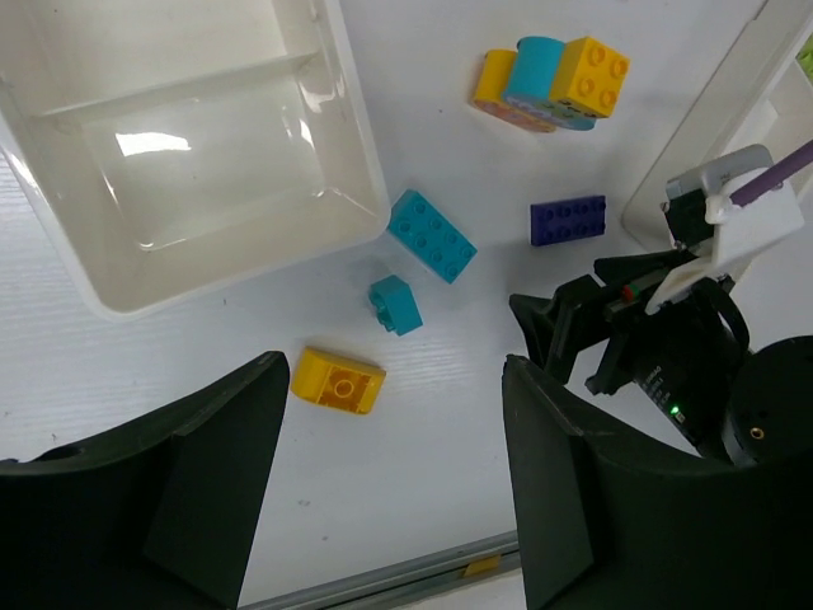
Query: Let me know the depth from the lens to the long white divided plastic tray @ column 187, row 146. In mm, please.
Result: 288 millimeters
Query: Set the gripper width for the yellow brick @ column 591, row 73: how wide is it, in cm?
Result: 3.5 centimeters
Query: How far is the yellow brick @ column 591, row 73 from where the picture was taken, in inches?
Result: 10.3 inches
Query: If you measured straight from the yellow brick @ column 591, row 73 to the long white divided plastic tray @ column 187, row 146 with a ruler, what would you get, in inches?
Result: 9.0 inches
